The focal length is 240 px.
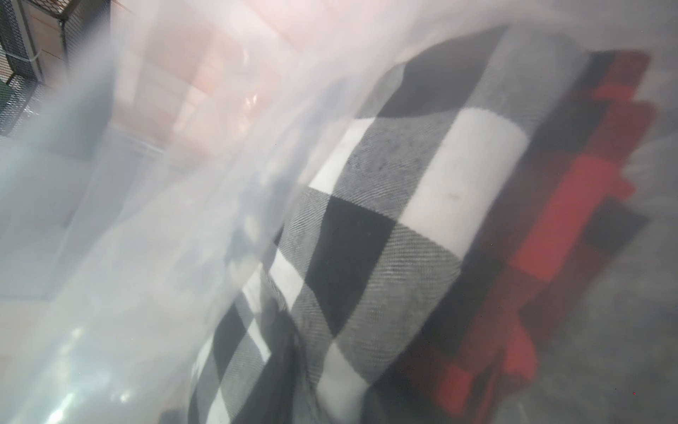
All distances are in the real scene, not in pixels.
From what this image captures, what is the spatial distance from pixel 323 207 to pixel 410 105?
49 millimetres

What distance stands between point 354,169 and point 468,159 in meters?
0.040

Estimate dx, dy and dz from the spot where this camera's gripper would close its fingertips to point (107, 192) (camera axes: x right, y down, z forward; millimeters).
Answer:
(-474, -86, 416)

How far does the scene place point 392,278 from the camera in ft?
0.234

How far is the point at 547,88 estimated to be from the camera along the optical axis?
6.6 cm

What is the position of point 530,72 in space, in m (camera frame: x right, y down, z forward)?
(0.058, -0.036, 0.067)

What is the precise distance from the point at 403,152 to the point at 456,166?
0.057 feet

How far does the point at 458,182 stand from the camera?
69 mm

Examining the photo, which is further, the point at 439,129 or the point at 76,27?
the point at 76,27

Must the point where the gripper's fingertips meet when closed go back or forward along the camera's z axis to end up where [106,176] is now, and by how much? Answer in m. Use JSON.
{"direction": "forward", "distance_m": 0.416}

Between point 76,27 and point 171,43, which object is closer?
point 76,27

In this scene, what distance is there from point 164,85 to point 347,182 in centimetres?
50.9

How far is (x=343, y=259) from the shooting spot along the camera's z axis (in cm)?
8.6

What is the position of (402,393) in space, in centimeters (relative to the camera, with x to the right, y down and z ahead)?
(2.0, 4.6, 6.4)

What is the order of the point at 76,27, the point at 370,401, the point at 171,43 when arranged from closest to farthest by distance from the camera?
the point at 370,401, the point at 76,27, the point at 171,43

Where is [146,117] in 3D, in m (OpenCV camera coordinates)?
(-0.385, -0.184, 0.507)

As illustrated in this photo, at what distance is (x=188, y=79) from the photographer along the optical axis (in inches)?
16.96

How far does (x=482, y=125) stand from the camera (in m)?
0.067

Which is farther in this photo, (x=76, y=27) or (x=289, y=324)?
(x=76, y=27)

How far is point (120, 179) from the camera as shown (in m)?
0.527

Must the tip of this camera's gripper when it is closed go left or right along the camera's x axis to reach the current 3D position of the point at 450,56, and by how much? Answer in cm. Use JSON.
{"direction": "right", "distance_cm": 4.2}

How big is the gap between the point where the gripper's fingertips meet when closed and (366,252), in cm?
4.2

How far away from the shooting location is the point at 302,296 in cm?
9.3

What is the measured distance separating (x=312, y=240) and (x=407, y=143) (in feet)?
0.169

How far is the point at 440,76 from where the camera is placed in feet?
0.262

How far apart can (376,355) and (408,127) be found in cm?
6.8

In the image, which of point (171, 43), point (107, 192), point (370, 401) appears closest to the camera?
point (370, 401)
